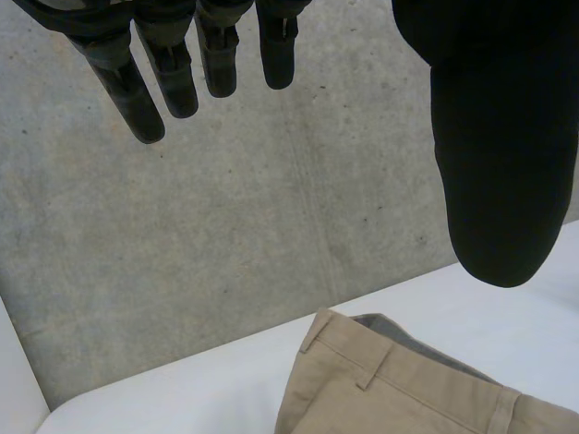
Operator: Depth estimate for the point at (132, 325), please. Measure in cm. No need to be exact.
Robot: 66 centimeters
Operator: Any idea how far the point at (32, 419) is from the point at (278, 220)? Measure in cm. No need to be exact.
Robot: 53 centimeters
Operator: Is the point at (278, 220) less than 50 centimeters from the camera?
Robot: Nope
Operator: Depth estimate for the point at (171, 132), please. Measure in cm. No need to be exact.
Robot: 64 centimeters
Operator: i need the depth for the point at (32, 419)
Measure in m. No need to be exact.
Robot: 0.59 meters
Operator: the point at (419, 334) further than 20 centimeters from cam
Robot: Yep
